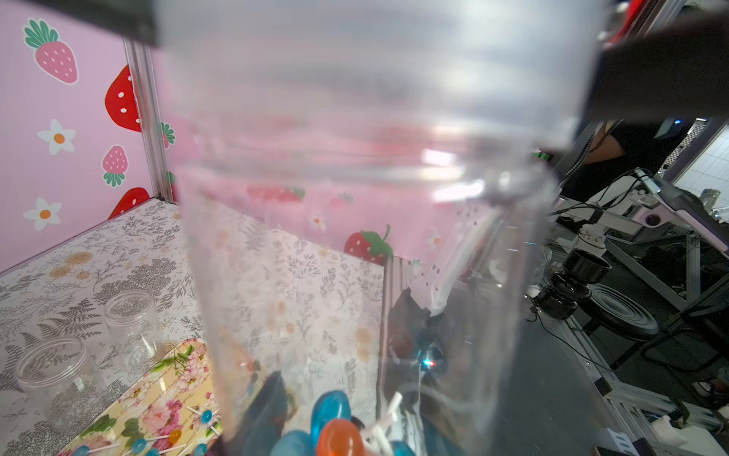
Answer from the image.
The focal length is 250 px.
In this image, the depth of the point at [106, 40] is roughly 21.4in.
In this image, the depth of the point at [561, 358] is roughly 24.1in.
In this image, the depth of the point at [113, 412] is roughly 13.5in.
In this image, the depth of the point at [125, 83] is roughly 23.6in.
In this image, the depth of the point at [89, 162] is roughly 22.2in.
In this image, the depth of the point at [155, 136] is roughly 26.8in.
